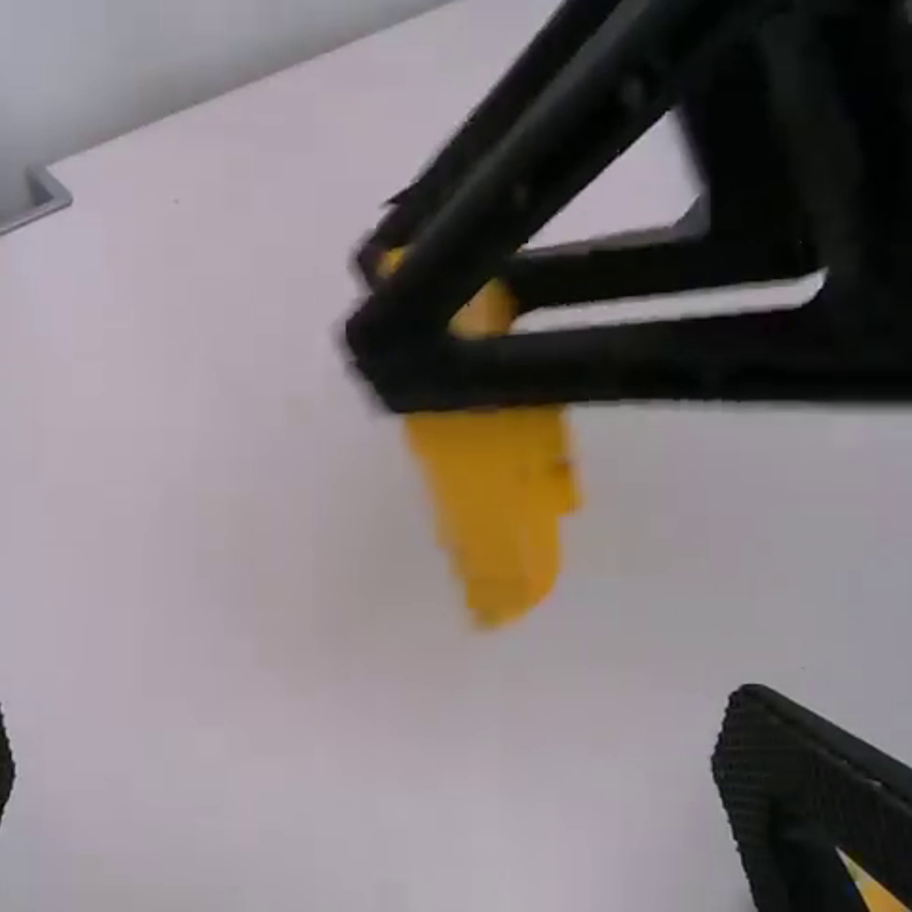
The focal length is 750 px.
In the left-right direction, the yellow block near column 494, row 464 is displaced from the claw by 0.9 in right.
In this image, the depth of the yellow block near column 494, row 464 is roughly 4.9 in.
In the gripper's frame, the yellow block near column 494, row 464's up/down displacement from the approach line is 0.7 in up.
